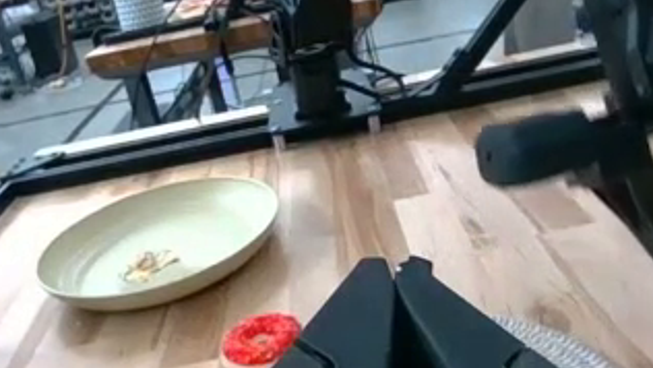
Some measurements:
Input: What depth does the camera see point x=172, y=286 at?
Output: Looks like 48.1 centimeters.
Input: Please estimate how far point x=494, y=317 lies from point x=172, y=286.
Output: Roughly 22.7 centimeters in a straight line.
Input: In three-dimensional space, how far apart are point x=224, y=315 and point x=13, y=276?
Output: I'd say 24.6 centimeters.
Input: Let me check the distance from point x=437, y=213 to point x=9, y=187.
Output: My estimate is 54.4 centimeters.
